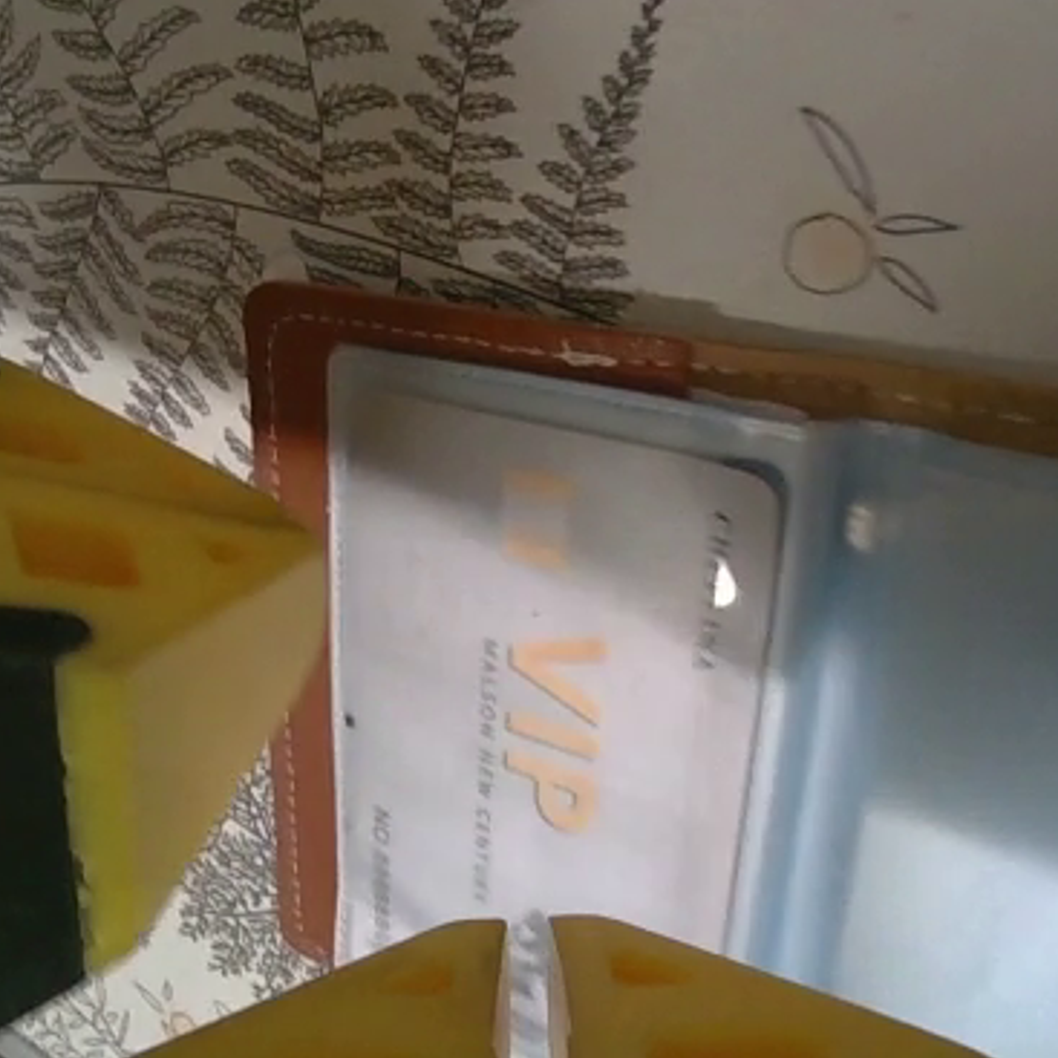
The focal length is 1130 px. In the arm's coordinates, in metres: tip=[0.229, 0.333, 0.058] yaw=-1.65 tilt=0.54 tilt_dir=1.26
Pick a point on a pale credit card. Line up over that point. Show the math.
Pale credit card: at (549, 589)
Where the gripper would land: (694, 770)
Error right in the image: about -0.019 m
Error up in the image: about 0.018 m
Image right, in the arm's axes = (cos(yaw), sin(yaw)) = (cos(-1.65), sin(-1.65)) = (-0.079, -0.997)
Image up, in the arm's axes = (-sin(yaw), cos(yaw)) = (0.997, -0.079)
Move = error right * image right + error up * image up = -0.019 * (-0.079, -0.997) + 0.018 * (0.997, -0.079) = (0.019, 0.018) m
New position = tip + move = (0.229, 0.333) + (0.019, 0.018) = (0.248, 0.351) m
Distance to move = sqrt(0.019^2 + 0.018^2) = 0.026 m
Already lined up (within 0.02 m)? 0.026 >= 0.02, so no
